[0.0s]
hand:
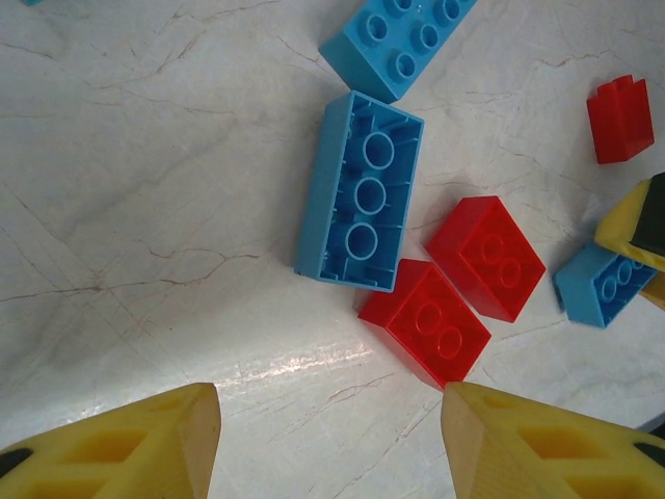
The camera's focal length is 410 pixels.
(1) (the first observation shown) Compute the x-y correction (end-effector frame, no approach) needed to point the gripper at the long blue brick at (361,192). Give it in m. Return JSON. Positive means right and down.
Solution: {"right_m": 0.012, "down_m": -0.027}
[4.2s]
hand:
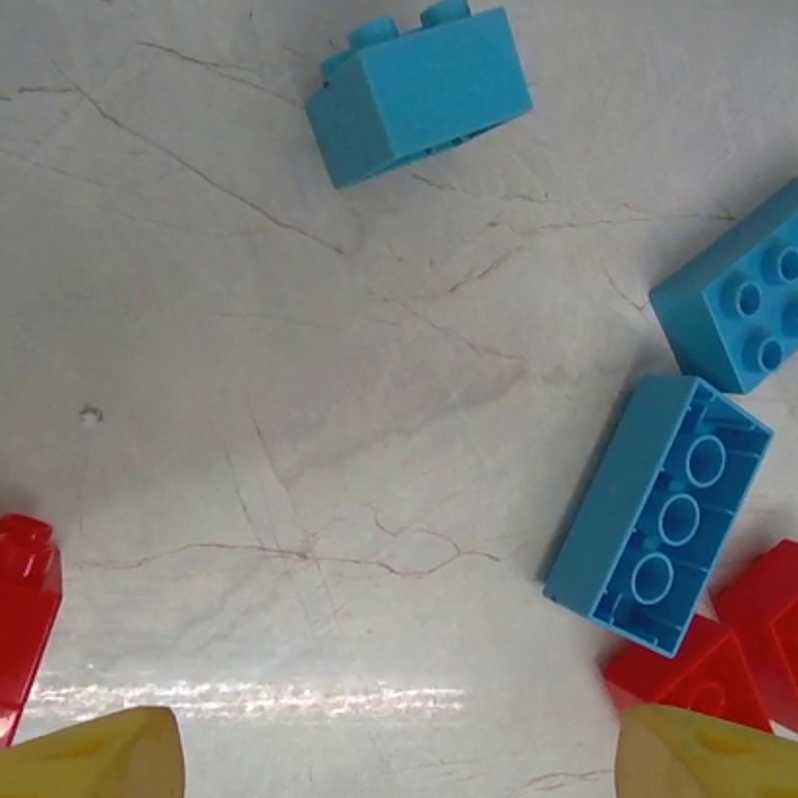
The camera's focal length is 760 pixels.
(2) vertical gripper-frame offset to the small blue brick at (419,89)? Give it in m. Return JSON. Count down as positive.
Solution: {"down_m": -0.072}
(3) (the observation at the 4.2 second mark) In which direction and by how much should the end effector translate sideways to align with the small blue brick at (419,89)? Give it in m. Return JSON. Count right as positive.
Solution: {"right_m": 0.004}
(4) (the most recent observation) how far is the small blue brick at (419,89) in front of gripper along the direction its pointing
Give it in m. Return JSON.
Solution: {"estimate_m": 0.082}
